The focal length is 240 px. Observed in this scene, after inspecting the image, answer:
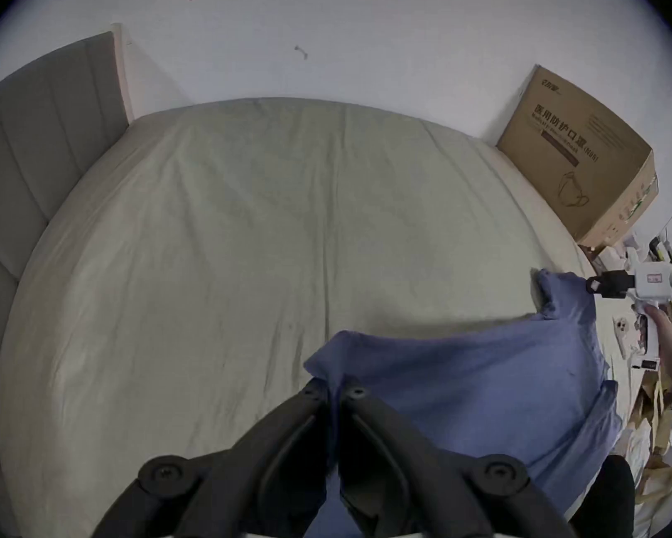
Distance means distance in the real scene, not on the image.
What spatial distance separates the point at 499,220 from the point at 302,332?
0.466 metres

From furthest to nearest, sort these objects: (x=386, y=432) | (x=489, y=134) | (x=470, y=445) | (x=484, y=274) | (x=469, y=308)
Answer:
(x=489, y=134) > (x=484, y=274) > (x=469, y=308) > (x=470, y=445) > (x=386, y=432)

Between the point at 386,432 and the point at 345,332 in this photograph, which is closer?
the point at 386,432

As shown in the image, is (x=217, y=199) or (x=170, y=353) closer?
(x=170, y=353)

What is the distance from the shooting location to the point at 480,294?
29.2 cm

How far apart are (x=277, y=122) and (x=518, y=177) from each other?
833 millimetres

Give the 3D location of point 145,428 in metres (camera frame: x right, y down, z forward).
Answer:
(-0.173, 0.142, 0.134)

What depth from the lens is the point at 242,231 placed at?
0.910 feet

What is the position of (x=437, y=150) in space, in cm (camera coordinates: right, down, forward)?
(28.2, -33.1, 56.7)

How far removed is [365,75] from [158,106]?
703mm

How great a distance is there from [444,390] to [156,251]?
0.362 m

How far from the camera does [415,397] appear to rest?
18.9cm

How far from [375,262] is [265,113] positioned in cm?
52.1

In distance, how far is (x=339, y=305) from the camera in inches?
9.63

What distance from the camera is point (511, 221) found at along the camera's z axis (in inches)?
17.26

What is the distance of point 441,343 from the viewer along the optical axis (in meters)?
0.230

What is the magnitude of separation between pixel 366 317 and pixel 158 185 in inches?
15.25

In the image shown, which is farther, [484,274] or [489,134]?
[489,134]

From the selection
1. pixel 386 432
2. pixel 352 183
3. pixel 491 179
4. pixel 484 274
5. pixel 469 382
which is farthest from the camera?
pixel 491 179

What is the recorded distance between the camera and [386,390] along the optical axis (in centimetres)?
18.7

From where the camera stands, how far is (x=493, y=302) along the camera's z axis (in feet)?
0.952

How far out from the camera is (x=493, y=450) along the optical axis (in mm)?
164

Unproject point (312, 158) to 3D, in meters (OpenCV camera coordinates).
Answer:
(-0.041, -0.203, 0.404)
